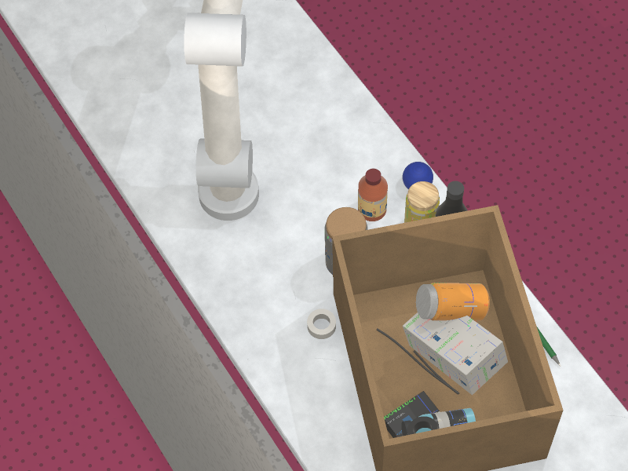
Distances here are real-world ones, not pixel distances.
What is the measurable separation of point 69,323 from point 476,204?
3.472 feet

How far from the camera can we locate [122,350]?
2.88m

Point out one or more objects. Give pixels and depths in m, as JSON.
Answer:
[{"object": "jar", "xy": [452, 301], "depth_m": 2.430}]

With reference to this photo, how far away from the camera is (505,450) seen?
239.5 centimetres

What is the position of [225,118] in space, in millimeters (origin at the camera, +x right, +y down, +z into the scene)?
(-160, -211, 2532)

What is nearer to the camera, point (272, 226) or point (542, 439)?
point (542, 439)

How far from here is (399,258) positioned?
8.385 feet

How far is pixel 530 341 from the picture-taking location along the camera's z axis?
238.1 cm

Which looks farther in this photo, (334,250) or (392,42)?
(392,42)

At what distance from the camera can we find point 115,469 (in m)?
3.22

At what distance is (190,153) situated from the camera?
9.228ft

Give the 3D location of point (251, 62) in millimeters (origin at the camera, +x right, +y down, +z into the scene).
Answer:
(-130, -361, 2922)

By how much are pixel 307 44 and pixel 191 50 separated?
580mm

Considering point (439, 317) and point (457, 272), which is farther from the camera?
point (457, 272)

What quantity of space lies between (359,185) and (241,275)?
0.928ft

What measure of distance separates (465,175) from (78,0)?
1127mm

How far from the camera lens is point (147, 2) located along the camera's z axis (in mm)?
3007

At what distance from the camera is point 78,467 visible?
322.8 cm
